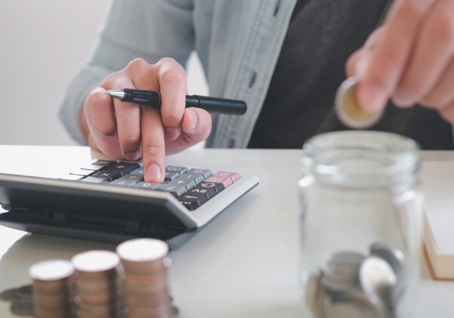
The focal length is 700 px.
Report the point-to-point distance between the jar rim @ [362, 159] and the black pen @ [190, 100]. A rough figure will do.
Around 26 centimeters.
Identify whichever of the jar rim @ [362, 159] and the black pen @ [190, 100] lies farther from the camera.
The black pen.
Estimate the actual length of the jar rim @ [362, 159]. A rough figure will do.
Around 7 centimeters.
